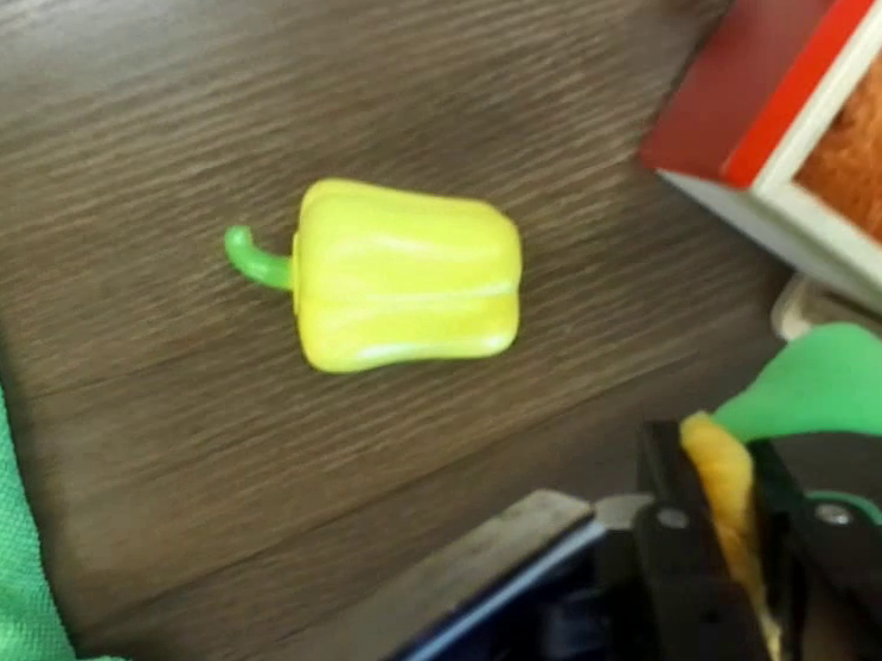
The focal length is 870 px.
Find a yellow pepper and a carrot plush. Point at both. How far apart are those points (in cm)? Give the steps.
Yellow pepper: at (406, 277), depth ≈ 22.1 cm
Carrot plush: at (723, 476), depth ≈ 14.7 cm
Offset across the image ≈ 8.0 cm
Depth offset = 22.1 - 14.7 = 7.4 cm
Total distance = √(offset across the image² + depth offset²) = √(8.0² + 7.4²) = 10.9 cm
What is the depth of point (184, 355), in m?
0.258
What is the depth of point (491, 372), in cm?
27.3
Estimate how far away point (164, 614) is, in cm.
28.2
